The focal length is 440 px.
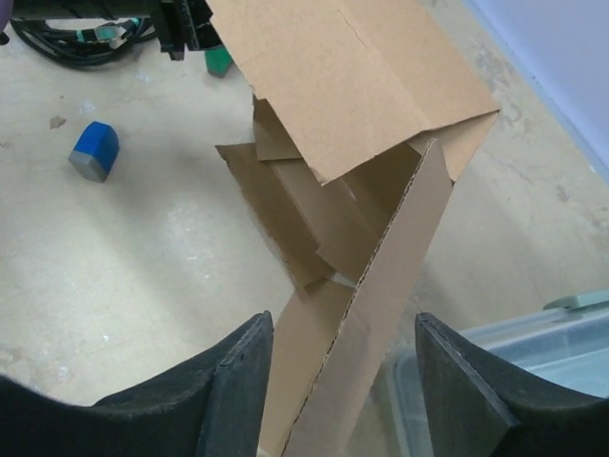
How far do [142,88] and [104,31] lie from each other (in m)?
0.066

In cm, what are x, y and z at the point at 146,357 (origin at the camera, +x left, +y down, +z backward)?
(14.8, 12.2, -42.9)

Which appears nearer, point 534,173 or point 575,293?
point 575,293

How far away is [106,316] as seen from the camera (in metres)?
0.439

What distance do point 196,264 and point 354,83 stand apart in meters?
0.298

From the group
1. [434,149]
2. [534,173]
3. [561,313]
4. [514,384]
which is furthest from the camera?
[534,173]

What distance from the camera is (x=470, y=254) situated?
49.1 centimetres

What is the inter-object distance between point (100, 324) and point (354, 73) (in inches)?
13.79

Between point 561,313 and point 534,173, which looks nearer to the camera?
point 561,313

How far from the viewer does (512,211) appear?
20.22 inches

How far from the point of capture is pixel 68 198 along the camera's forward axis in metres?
0.472

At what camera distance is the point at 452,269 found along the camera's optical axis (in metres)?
0.483

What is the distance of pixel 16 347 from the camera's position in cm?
42.4

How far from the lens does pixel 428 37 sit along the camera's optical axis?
0.244 meters

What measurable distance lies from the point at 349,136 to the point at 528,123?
0.456 metres

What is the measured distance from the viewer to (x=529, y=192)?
1.721 feet

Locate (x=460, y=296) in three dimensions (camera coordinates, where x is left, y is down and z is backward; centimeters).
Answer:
(-17.5, 7.6, -47.3)

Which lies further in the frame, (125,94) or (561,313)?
(125,94)

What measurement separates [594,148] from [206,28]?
1.708 ft

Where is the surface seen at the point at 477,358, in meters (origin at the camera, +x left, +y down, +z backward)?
(-0.038, 0.029, -0.093)

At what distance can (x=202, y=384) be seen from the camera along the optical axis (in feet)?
0.274

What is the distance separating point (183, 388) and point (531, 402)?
2.33 inches

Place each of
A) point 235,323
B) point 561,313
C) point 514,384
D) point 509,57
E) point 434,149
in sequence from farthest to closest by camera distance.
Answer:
1. point 509,57
2. point 235,323
3. point 561,313
4. point 434,149
5. point 514,384
